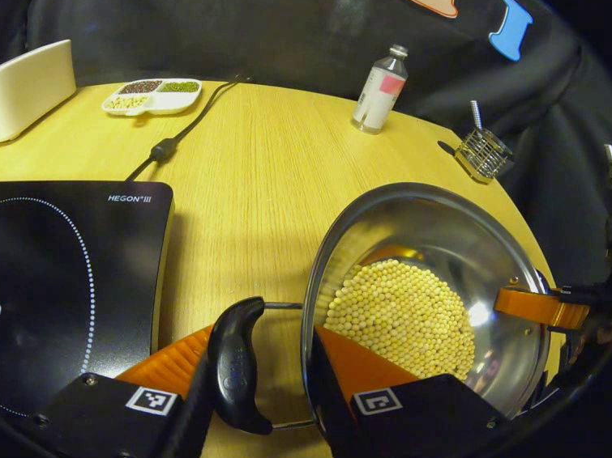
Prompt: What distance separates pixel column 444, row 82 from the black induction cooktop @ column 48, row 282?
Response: 77.4 cm

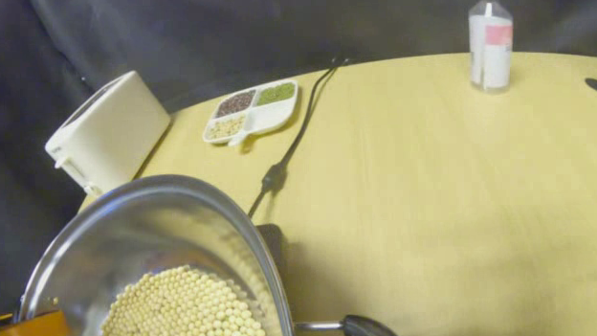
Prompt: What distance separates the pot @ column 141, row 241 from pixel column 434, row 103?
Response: 41.1 cm

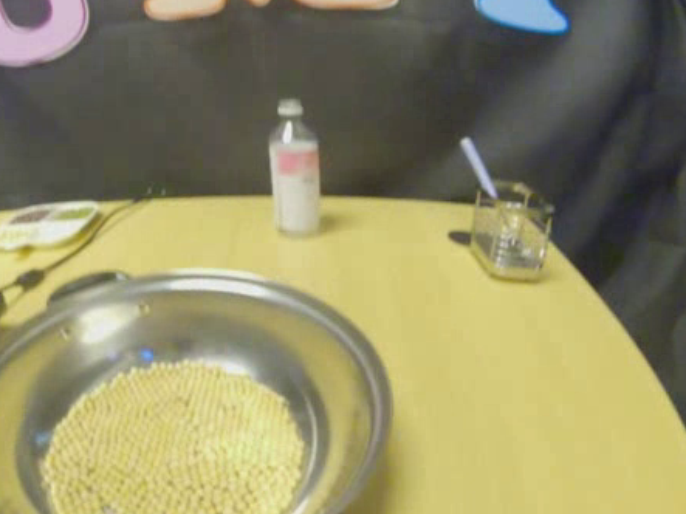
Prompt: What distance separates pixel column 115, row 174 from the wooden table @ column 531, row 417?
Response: 74.7 cm

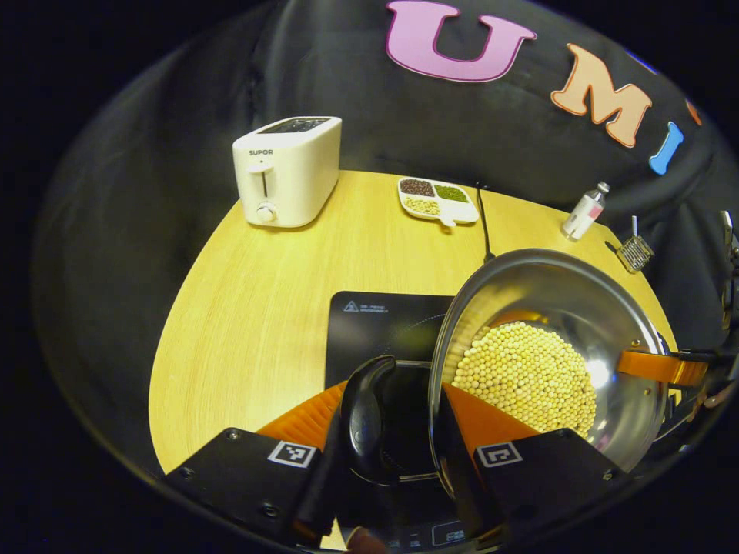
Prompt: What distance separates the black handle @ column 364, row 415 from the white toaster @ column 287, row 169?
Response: 30.3 cm

